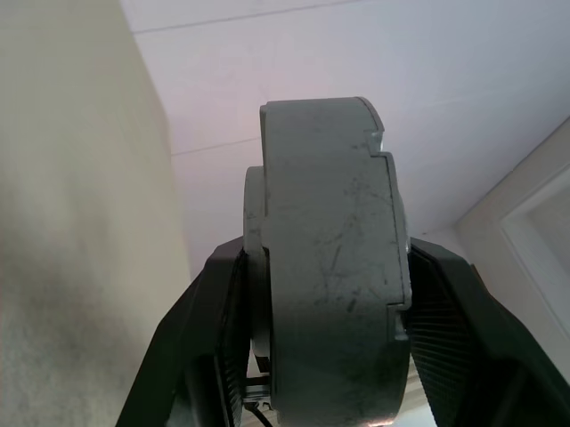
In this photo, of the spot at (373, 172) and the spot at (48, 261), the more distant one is the spot at (48, 261).
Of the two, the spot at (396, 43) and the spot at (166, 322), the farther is the spot at (396, 43).
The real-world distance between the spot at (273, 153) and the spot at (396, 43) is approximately 84.6 centimeters.
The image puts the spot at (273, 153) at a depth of 8.5 centimeters.
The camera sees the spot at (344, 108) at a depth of 9.4 centimeters.
